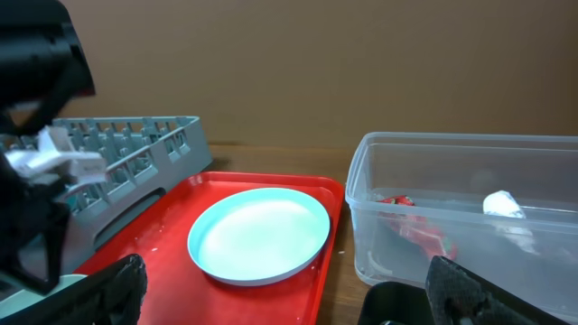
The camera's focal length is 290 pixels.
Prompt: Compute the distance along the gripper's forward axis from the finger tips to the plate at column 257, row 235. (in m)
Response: 0.246 metres

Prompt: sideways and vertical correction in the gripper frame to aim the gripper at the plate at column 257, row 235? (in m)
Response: left by 0.040 metres, down by 0.183 metres

